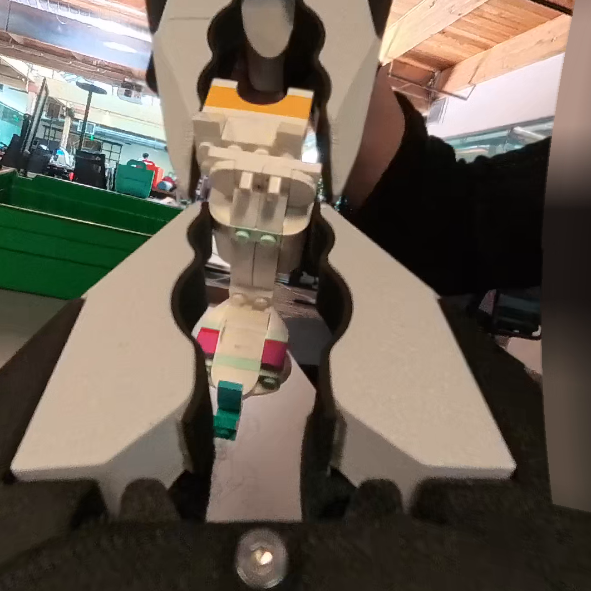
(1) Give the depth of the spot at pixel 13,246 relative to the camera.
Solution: about 471 mm
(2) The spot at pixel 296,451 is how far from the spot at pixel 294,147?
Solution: about 247 mm
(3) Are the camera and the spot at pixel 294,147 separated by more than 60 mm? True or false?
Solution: true
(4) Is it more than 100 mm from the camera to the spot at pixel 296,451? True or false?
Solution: true
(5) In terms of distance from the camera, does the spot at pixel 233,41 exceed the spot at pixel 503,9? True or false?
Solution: false
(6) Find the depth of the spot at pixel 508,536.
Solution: about 61 mm
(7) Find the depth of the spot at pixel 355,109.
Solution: about 143 mm
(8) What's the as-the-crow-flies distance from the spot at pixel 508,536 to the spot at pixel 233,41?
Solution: about 176 mm
